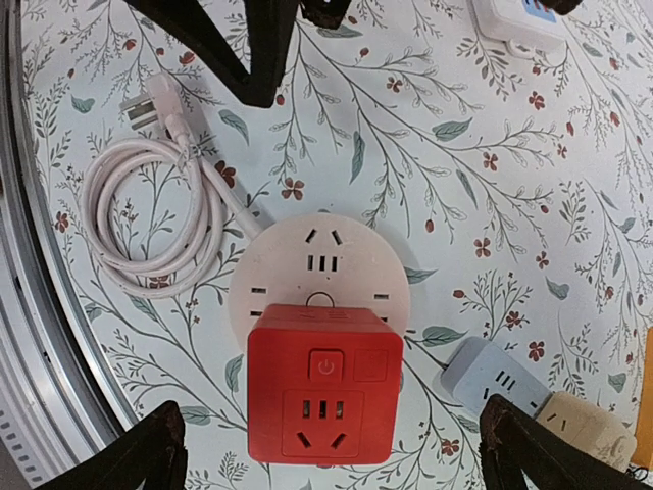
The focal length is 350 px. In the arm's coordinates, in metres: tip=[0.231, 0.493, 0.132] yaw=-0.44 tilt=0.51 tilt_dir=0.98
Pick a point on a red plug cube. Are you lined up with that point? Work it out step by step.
Red plug cube: pixel (322, 364)
Going straight down, the gripper lands at: (324, 389)
Gap right in the image ≈ 0.000 m
Gap up in the image ≈ 0.010 m
Image right, in the arm's axes = (cos(yaw), sin(yaw)) = (cos(-0.44), sin(-0.44)) = (0.905, -0.426)
Image up, in the arm's axes = (-sin(yaw), cos(yaw)) = (0.426, 0.905)
Move = gap right · image right + gap up · image up = 0.000 · (0.905, -0.426) + 0.010 · (0.426, 0.905) = (0.004, 0.009) m
Goal = tip + move = (0.231, 0.493) + (0.004, 0.009) = (0.235, 0.502) m
Distance to move = √(0.004² + 0.009²) = 0.010 m
Lined up (within 0.02 m)? 0.010 < 0.02, so yes
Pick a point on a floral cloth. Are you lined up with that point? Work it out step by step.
Floral cloth: pixel (502, 167)
Going straight down, the gripper lands at: (324, 389)
Gap right in the image ≈ 0.137 m
Gap up in the image ≈ 0.113 m
Image right, in the arm's axes = (cos(yaw), sin(yaw)) = (cos(-0.44), sin(-0.44)) = (0.905, -0.426)
Image up, in the arm's axes = (-sin(yaw), cos(yaw)) = (0.426, 0.905)
Move = gap right · image right + gap up · image up = 0.137 · (0.905, -0.426) + 0.113 · (0.426, 0.905) = (0.172, 0.044) m
Goal = tip + move = (0.231, 0.493) + (0.172, 0.044) = (0.403, 0.537) m
Distance to move = √(0.172² + 0.044²) = 0.178 m
Lined up (within 0.02 m)? 0.178 ≥ 0.02, so no
